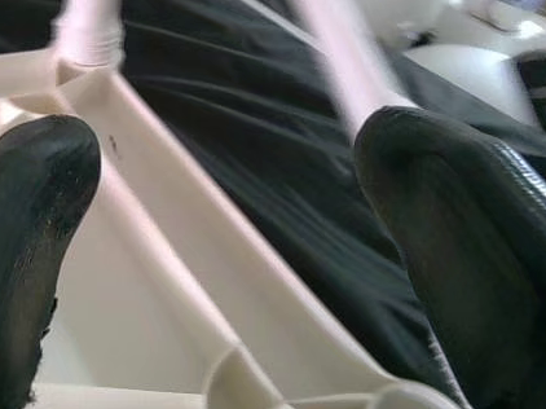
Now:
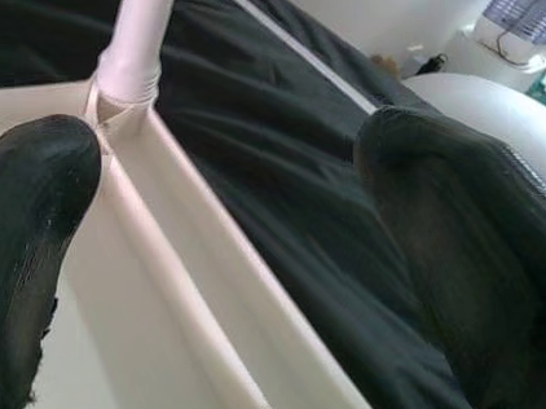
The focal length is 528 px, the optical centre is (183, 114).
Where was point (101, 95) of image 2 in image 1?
[61, 61]
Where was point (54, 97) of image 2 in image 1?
[12, 66]
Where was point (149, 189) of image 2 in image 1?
[114, 148]
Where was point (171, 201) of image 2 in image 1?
[137, 157]
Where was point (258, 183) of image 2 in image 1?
[232, 139]
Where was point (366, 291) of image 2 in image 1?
[350, 235]
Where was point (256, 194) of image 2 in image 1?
[230, 150]
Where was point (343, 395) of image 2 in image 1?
[323, 329]
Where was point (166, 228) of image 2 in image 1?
[132, 183]
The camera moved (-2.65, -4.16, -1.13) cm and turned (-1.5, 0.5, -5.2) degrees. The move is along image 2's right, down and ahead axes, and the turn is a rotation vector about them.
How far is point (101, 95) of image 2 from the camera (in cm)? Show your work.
In image 1: (61, 61)
Lens distortion: small
Corrected for the turn = (61, 61) rotated by (1.5, -0.5, 5.2) degrees = (62, 36)
Shift in y = 36 - 95 = -59 px
Pixels from centre = 36 - 114 = -78 px
Depth = (focal length × move down - pixels from centre × move ahead) / shift = (528 × (-4.16) - (-78) × (-1.13)) / (-59) = (-2196.48 - 88.14) / (-59) = -2284.62 / (-59) = 38.7 cm
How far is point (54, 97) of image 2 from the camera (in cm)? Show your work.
In image 1: (12, 66)
Lens distortion: small
Corrected for the turn = (12, 66) rotated by (1.5, -0.5, 5.2) degrees = (12, 36)
Shift in y = 36 - 97 = -61 px
Pixels from centre = 36 - 114 = -78 px
Depth = (focal length × move down - pixels from centre × move ahead) / shift = (528 × (-4.16) - (-78) × (-1.13)) / (-61) = (-2196.48 - 88.14) / (-61) = -2284.62 / (-61) = 37.5 cm
